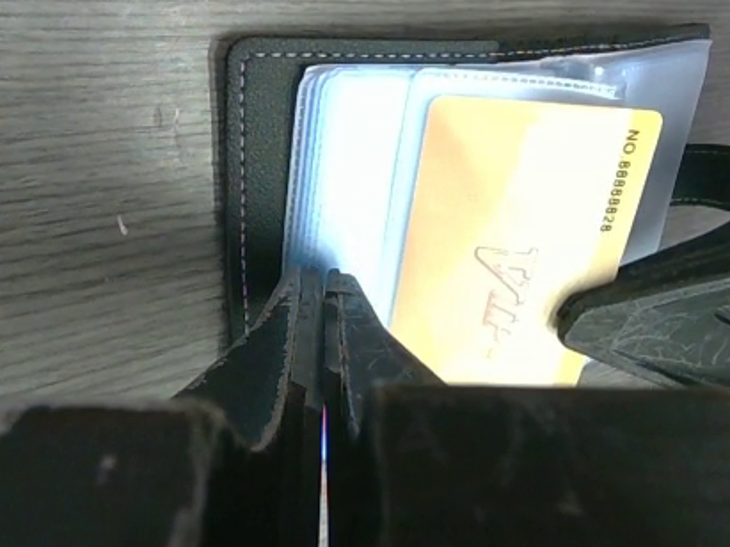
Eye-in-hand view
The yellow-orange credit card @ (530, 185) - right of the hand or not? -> yes
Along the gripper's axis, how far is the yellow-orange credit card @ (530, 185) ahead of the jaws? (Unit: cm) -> 2.0 cm
